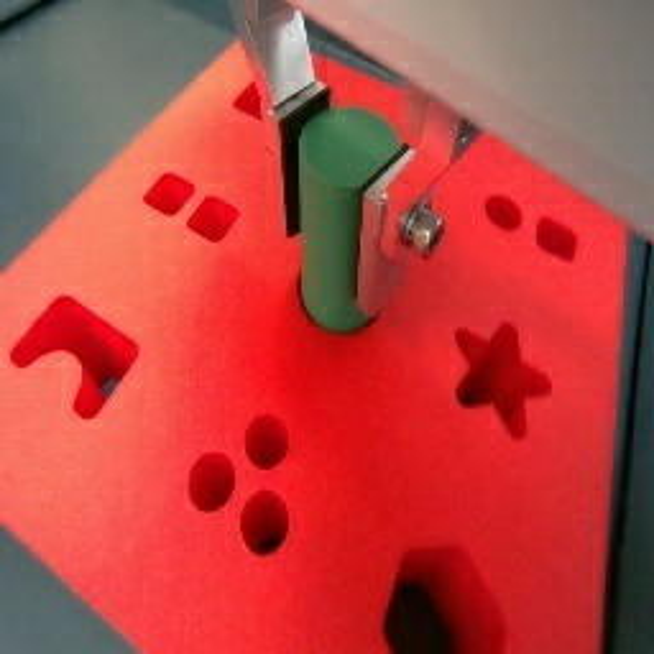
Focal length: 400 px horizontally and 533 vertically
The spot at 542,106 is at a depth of 0.061 m.
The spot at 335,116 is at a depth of 0.132 m.
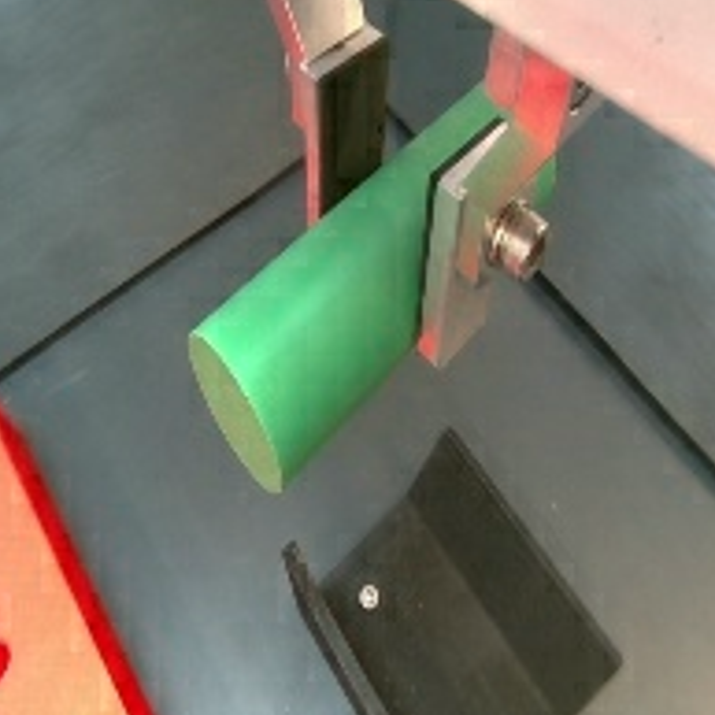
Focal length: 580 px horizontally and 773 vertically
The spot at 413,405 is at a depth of 0.362 m.
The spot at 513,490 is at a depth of 0.338 m.
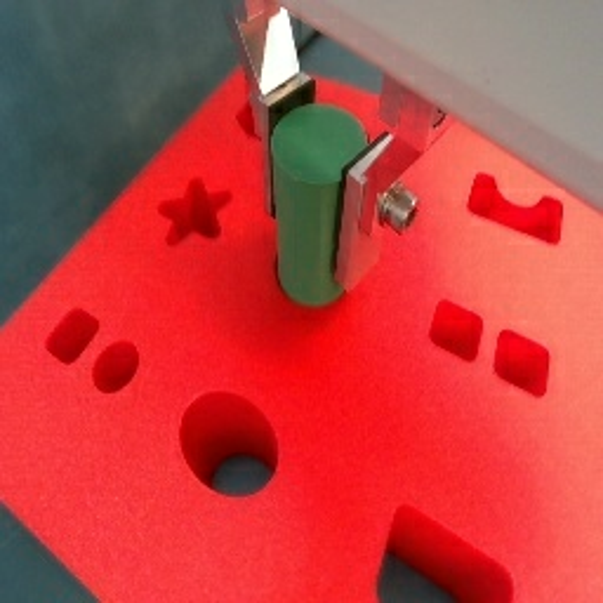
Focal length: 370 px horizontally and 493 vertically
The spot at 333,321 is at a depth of 0.152 m.
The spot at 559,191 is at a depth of 0.182 m.
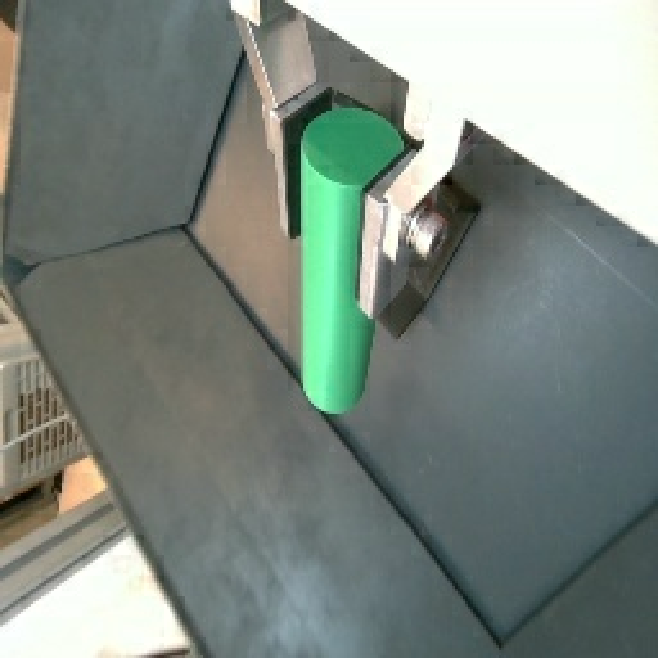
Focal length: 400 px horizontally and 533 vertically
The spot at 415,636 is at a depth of 0.374 m.
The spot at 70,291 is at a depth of 0.513 m.
